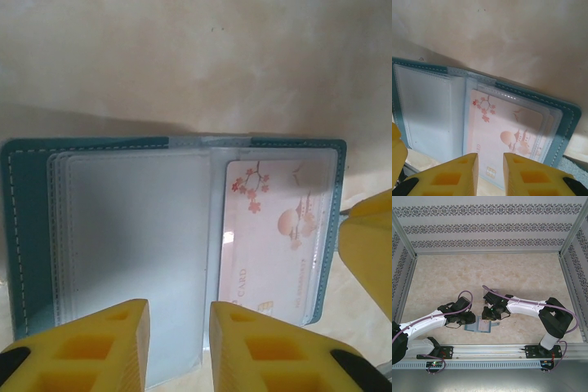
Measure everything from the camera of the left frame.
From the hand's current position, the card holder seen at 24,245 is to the left.
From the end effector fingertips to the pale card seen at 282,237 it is 7.7 cm.
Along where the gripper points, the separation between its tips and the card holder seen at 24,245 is 1.9 cm.
